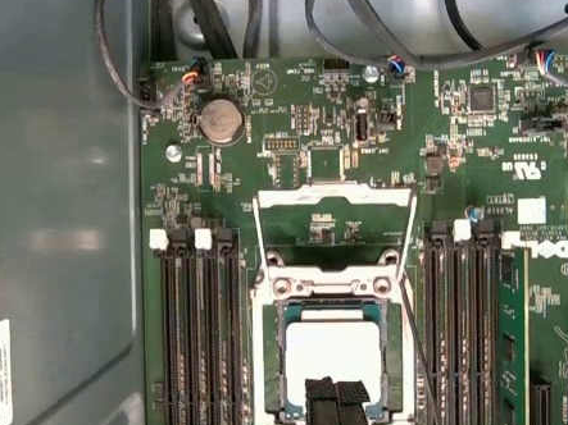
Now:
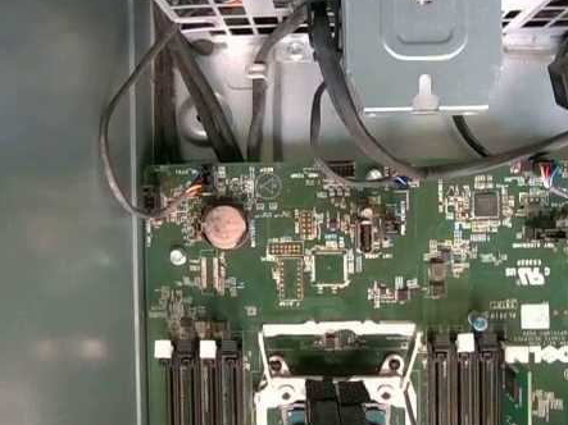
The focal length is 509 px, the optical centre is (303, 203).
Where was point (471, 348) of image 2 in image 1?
[467, 236]
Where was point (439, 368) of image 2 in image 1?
[435, 257]
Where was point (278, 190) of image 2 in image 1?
[274, 85]
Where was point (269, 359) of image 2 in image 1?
[266, 253]
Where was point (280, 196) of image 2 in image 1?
[276, 92]
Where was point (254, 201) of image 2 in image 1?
[250, 97]
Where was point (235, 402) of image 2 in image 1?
[230, 296]
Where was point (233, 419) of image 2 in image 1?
[229, 314]
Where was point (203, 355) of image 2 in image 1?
[198, 245]
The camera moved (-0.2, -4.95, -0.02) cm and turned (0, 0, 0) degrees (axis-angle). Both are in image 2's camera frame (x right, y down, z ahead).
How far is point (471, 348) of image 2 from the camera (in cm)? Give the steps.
Match in image 1: (467, 236)
Lens distortion: small
Without the rotation = (467, 236) rotated by (0, 0, 0) degrees = (467, 236)
Shift in y = 236 - 348 = -112 px
Pixels from centre = 236 - 203 = 33 px
Depth = (focal length * move down - pixels from centre * move ahead) / shift = (509 * (-4.95) - 33 * (-0.02)) / (-112) = (-2519.55 - (-0.66)) / (-112) = -2518.89 / (-112) = 22.5 cm
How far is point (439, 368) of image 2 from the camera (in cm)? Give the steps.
Match in image 1: (435, 257)
Lens distortion: small
Without the rotation = (435, 257) rotated by (0, 0, 0) degrees = (435, 257)
Shift in y = 257 - 368 = -111 px
Pixels from centre = 257 - 203 = 54 px
Depth = (focal length * move down - pixels from centre * move ahead) / shift = (509 * (-4.95) - 54 * (-0.02)) / (-111) = (-2519.55 - (-1.08)) / (-111) = -2518.47 / (-111) = 22.7 cm
